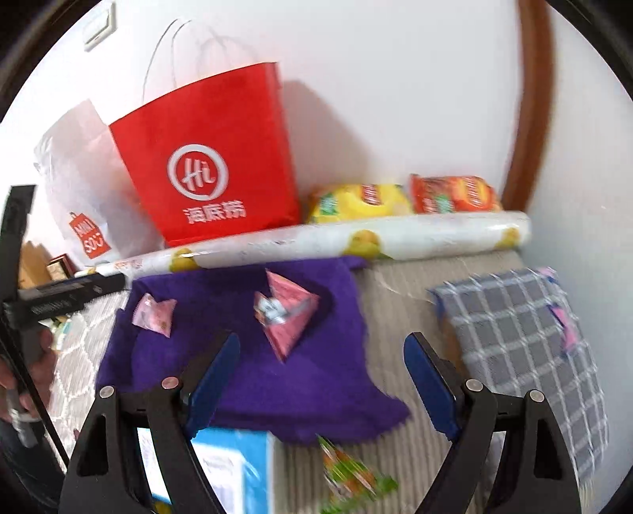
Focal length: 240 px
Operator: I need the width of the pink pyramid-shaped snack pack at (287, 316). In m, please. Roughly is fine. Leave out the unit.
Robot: 0.06
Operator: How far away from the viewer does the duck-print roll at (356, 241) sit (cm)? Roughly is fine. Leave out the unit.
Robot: 29
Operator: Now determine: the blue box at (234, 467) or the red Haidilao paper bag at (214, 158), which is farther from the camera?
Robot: red Haidilao paper bag
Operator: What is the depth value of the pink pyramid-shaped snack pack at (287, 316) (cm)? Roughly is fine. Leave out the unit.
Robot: 24
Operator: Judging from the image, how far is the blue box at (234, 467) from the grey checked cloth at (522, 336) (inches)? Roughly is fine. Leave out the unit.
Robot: 12
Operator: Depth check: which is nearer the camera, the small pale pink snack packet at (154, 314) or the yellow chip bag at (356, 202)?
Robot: small pale pink snack packet
